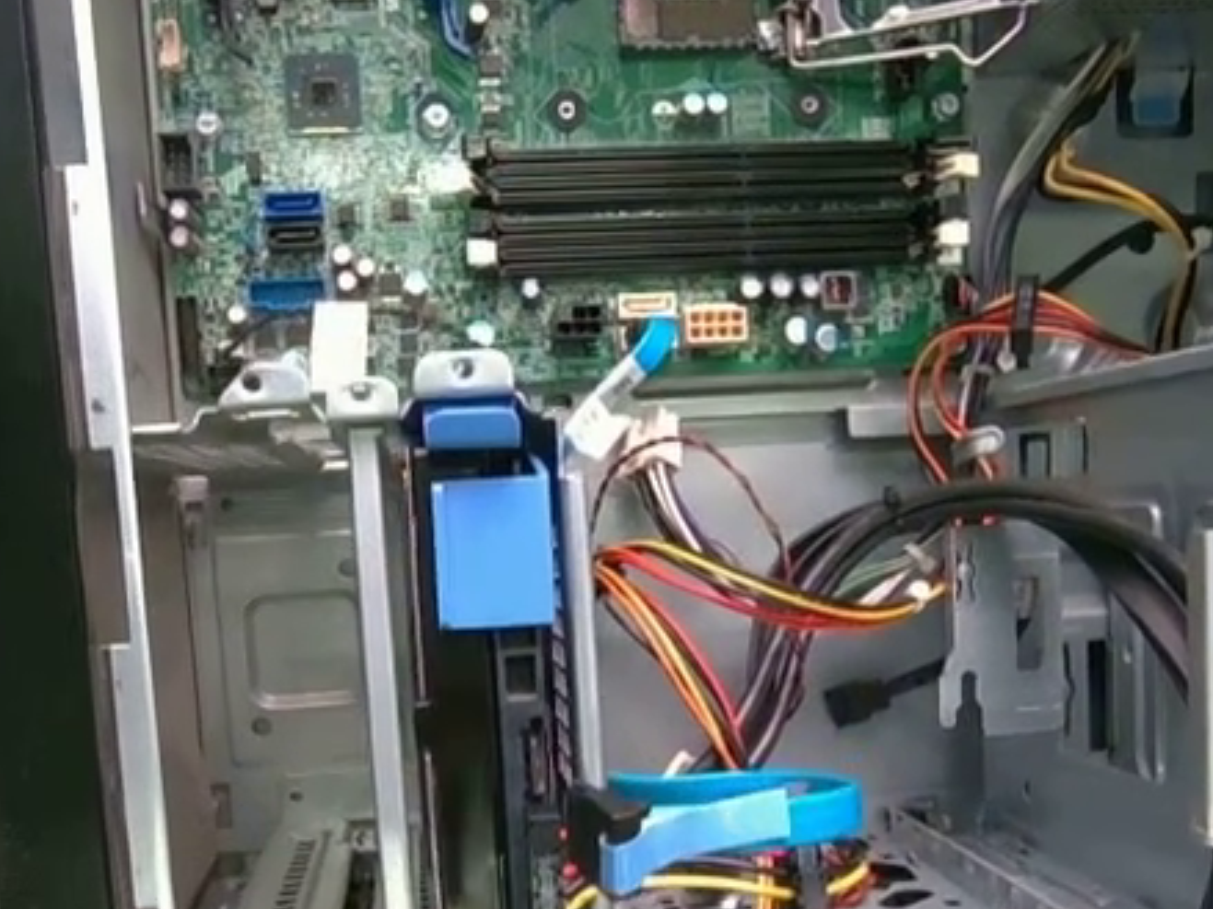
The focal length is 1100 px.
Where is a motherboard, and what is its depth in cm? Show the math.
Position in the image: (526, 142)
Edge pixels: (158, 161), (938, 161)
Size in the image = 938 - 158 = 780 px
True size: about 22.9 cm
Depth = focal length * true size / size in the image = 1100 * 22.9 / 780 = 32.3 cm
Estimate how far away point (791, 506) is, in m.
0.354
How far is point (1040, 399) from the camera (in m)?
0.302
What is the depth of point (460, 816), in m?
0.201
